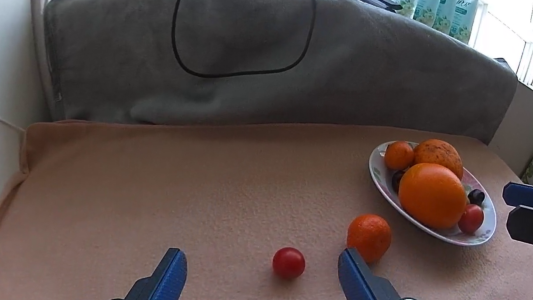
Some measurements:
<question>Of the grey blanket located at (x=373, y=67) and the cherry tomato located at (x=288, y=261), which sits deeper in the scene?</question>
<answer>The grey blanket is further.</answer>
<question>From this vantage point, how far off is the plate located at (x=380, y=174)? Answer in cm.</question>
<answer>The camera is 28.4 cm from the plate located at (x=380, y=174).</answer>
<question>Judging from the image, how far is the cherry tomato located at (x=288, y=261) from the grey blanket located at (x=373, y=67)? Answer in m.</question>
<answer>0.266 m</answer>
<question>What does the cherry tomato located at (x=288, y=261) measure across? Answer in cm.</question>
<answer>The cherry tomato located at (x=288, y=261): about 2.4 cm.</answer>
